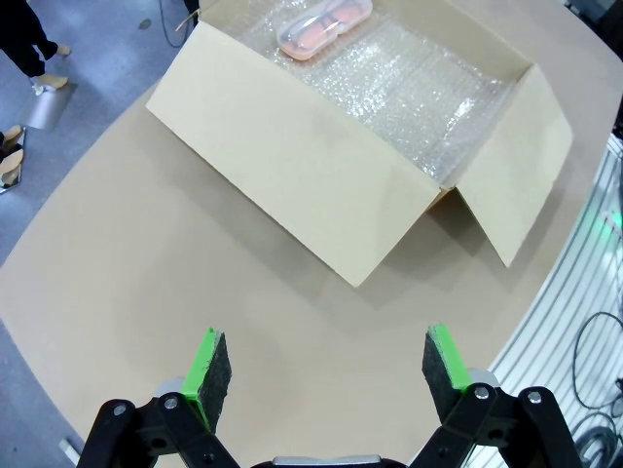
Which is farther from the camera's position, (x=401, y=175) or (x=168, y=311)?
(x=168, y=311)

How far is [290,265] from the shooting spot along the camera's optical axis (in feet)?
1.323

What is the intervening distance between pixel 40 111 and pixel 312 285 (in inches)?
79.27

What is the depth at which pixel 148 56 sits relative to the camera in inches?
59.10

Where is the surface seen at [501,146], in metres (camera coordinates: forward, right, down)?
(0.325, 0.200, -0.097)

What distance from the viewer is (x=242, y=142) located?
1.186 ft

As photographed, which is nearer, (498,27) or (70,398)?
(70,398)

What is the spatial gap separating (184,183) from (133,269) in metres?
0.125

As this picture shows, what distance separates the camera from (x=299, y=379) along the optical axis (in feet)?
1.241

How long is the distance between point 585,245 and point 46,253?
93.5 centimetres

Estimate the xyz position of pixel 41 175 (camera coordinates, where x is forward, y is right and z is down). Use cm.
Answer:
(139.9, -136.5, -32.6)

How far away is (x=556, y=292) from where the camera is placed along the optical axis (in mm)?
536

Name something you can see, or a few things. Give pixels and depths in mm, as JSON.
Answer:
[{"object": "pink case", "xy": [323, 25], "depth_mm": 435}, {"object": "box", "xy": [311, 146], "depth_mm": 342}]

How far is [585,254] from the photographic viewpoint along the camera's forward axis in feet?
1.803

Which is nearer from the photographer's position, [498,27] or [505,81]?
[505,81]

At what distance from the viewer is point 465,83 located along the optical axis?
0.439 m

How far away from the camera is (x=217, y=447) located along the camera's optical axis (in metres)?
0.073

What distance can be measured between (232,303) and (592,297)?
0.665 m
